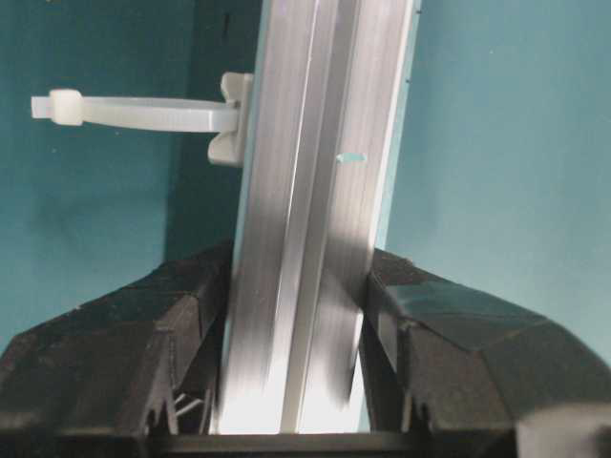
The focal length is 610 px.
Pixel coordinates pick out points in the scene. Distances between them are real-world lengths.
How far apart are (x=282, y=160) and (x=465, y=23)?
0.082 metres

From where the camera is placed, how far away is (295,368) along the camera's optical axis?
12.7cm

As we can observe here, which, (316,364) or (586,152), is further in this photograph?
(586,152)

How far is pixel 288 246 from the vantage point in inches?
4.79

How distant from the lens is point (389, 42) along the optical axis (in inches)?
4.59

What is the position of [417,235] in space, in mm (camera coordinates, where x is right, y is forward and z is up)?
(37, 182, -3)

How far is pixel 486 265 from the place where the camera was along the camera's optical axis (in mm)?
184

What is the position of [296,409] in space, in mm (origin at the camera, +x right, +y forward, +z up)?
(0, 129, -39)

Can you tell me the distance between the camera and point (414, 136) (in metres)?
0.175

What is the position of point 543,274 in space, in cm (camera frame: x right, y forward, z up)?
(7.6, 18.4, -1.5)

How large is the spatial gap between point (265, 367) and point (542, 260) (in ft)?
0.332

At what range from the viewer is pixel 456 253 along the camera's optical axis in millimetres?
183

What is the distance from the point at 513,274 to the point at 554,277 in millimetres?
13

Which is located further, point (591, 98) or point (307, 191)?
point (591, 98)

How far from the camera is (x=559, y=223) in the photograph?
18.1 centimetres

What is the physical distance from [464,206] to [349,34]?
0.269 ft

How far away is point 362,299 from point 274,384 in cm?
2.6

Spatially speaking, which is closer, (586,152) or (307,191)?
(307,191)

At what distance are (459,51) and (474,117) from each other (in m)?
0.019

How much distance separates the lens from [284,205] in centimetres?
12.0

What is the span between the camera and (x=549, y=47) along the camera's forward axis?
0.554 feet
